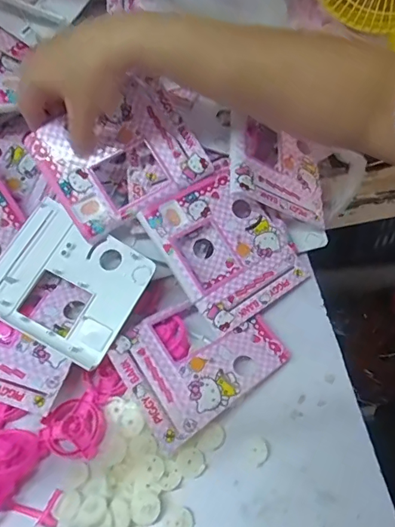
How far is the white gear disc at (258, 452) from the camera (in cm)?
38.4
